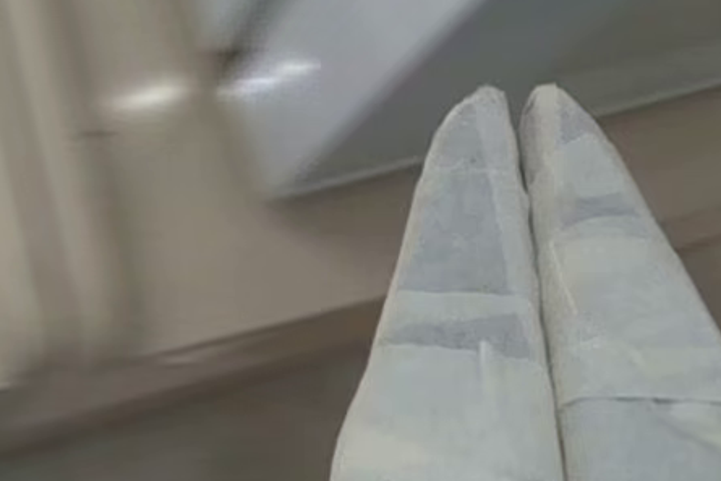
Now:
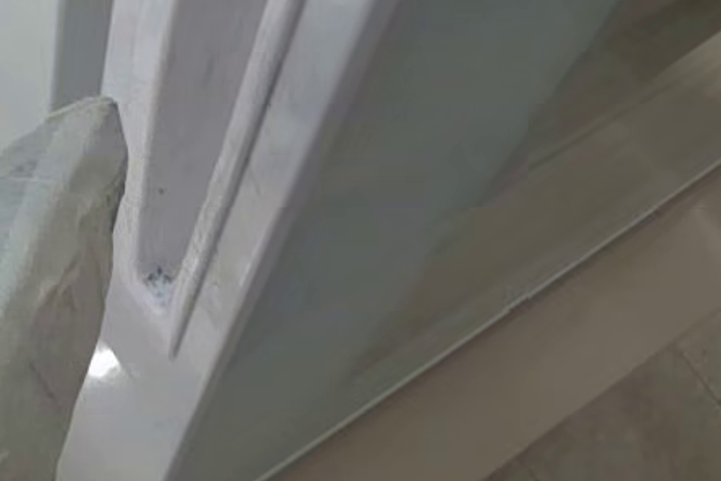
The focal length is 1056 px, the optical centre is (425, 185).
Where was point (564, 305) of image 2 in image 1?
[715, 113]
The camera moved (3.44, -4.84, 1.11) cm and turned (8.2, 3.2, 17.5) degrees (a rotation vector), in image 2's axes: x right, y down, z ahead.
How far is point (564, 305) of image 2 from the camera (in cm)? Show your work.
Same point in image 1: (715, 113)
Lens distortion: small
Without the rotation = (715, 113) rotated by (-8.2, -3.2, -17.5) degrees = (640, 188)
Disparity in y = 188 - 305 = -117 px
Pixels from centre = 188 - 185 = 3 px
Depth = (focal length * move down - pixels from centre * move ahead) / disparity = (1056 * (-4.84) - 3 * 1.11) / (-117) = (-5111.04 - 3.33) / (-117) = -5114.37 / (-117) = 43.7 cm
